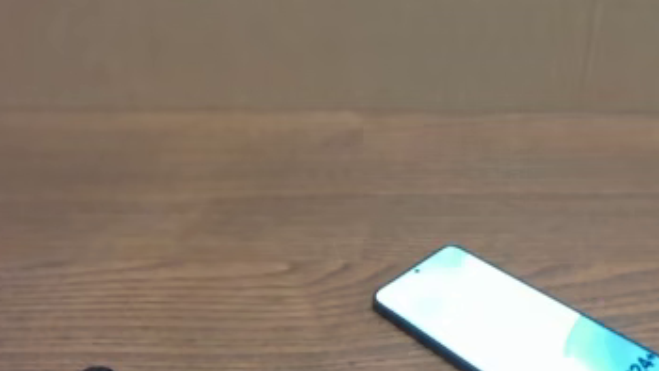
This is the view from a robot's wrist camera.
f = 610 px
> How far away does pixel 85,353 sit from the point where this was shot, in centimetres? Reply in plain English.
That's 36.3cm.
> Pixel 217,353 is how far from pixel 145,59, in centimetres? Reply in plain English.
37.6cm or so.
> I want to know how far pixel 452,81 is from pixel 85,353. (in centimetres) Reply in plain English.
Straight line: 40.0cm.
